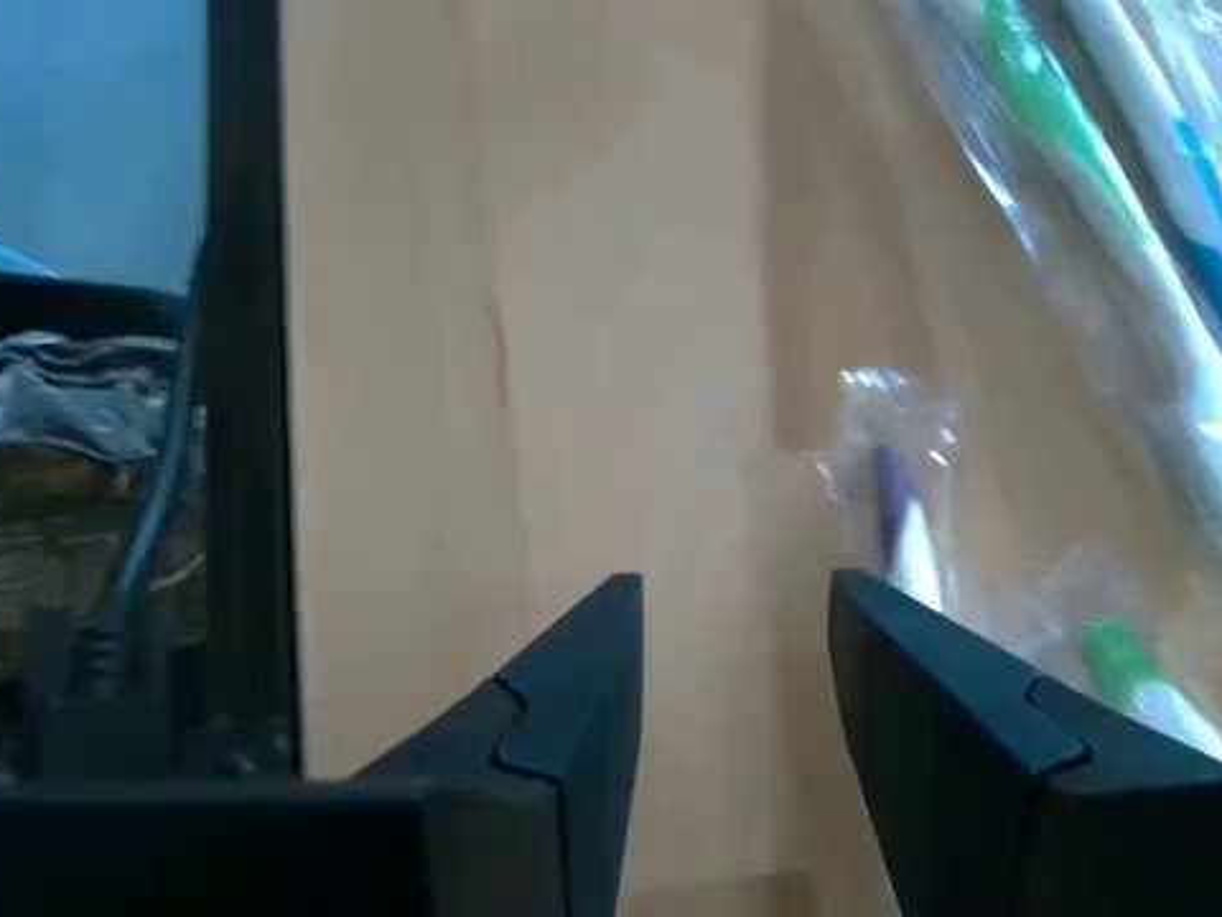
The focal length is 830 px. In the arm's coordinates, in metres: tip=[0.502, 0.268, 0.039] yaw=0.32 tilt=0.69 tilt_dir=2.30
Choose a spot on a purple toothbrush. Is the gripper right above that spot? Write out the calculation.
Purple toothbrush: at (884, 497)
Spot straight below the gripper: (793, 614)
Offset right in the picture ≈ 0.016 m
Offset up in the picture ≈ 0.018 m
Picture right, in the arm's axes = (cos(yaw), sin(yaw)) = (cos(0.32), sin(0.32)) = (0.949, 0.315)
Picture up, in the arm's axes = (-sin(yaw), cos(yaw)) = (-0.315, 0.949)
Move = offset right × picture right + offset up × picture up = 0.016 × (0.949, 0.315) + 0.018 × (-0.315, 0.949) = (0.010, 0.022) m
Goal = tip + move = (0.502, 0.268) + (0.010, 0.022) = (0.512, 0.290) m
Length of the move = √(0.010² + 0.022²) = 0.024 m
Lined up (within 0.02 m)? 0.024 ≥ 0.02, so no
